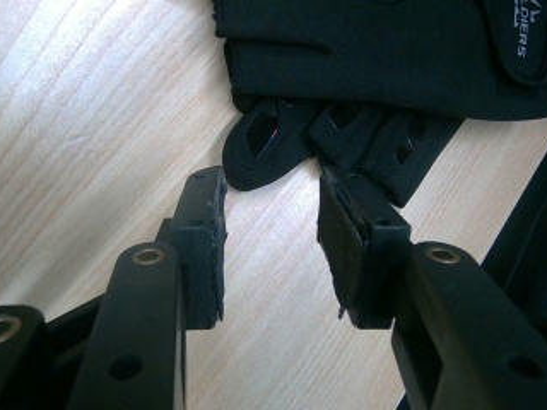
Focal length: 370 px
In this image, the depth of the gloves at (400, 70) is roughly 0.17 m.
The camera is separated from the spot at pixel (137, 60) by 0.15 m.
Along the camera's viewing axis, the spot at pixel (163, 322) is 0.06 m out.
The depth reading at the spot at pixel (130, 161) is 0.15 m.
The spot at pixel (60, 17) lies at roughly 0.14 m from the camera.
